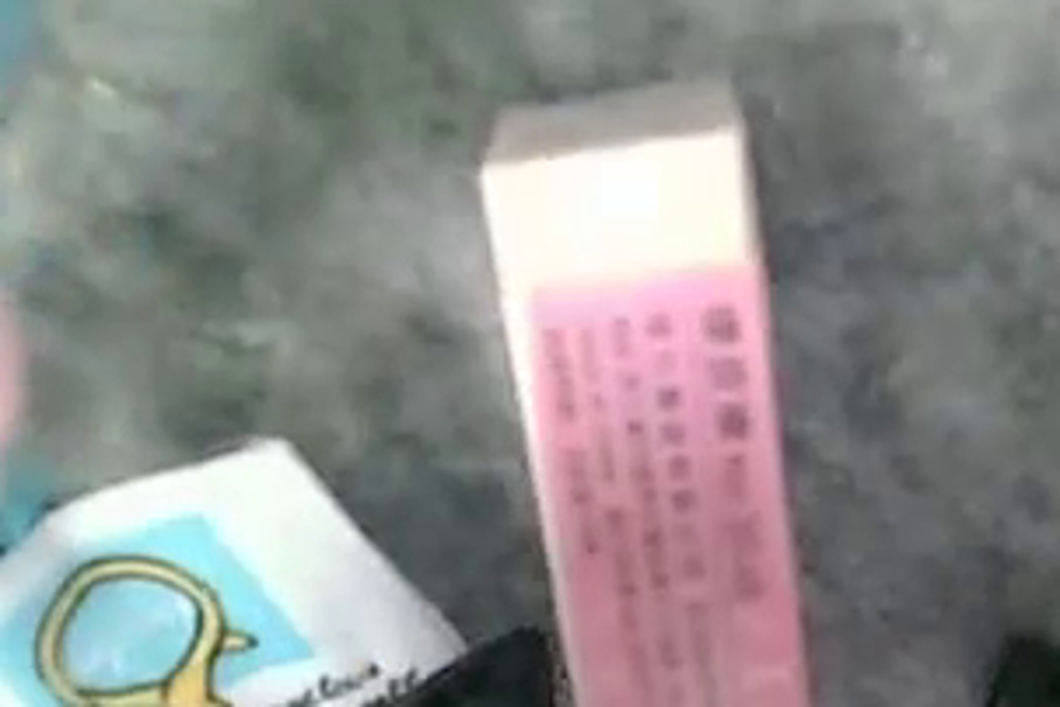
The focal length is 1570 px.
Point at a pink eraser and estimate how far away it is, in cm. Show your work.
Pixel: (624, 229)
Edges: (544, 536), (786, 501)
Size in pixels = √((786 - 544)² + (536 - 501)²) = 245 px
Real size ≈ 1.6 cm
Depth = focal length × real size / size in pixels = 1570 × 1.6 / 245 = 10.3 cm
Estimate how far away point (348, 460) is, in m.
0.116
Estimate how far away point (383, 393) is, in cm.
11.4
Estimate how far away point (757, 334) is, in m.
0.096
